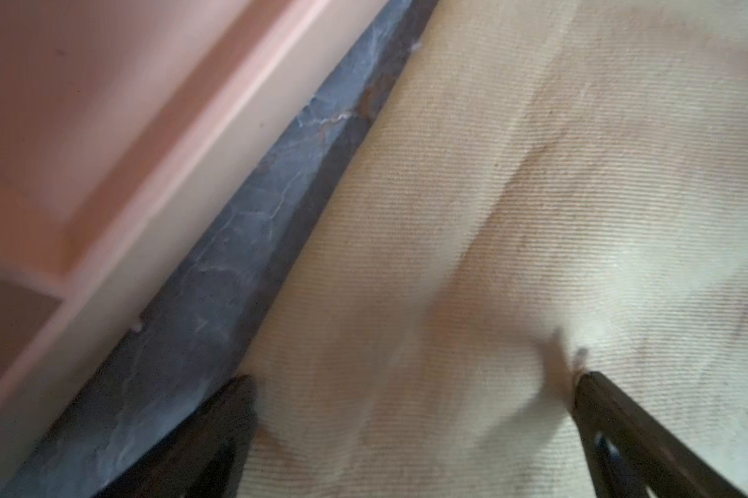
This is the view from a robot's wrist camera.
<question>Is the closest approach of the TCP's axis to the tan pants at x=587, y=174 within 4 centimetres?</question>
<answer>no</answer>
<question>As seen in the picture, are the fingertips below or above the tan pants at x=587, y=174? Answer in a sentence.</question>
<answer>The fingertips appear below the tan pants at x=587, y=174 in the picture.</answer>
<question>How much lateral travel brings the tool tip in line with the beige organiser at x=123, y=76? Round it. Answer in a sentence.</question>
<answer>I'd say 7 centimetres to the left.</answer>
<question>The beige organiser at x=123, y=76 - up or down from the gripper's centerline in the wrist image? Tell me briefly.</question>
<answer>Up from the camera's view.</answer>
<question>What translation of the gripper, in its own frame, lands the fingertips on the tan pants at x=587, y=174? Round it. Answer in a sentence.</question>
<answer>Move the gripper 5 centimetres to the right, 5 centimetres up and 3 centimetres forward.</answer>
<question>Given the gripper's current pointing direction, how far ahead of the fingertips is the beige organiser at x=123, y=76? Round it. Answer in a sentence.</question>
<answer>It's 2 centimetres.</answer>
